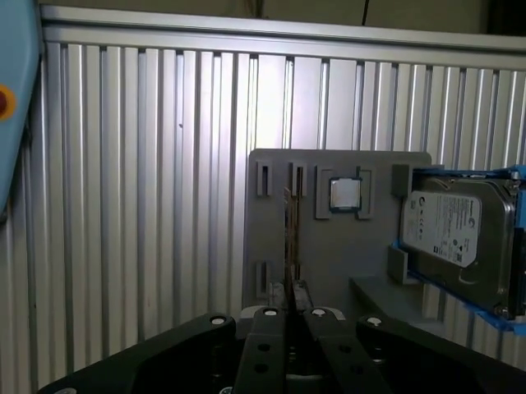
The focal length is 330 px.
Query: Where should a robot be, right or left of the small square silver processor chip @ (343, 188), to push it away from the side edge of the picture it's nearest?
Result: right
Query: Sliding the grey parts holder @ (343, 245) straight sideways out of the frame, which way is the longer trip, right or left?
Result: left
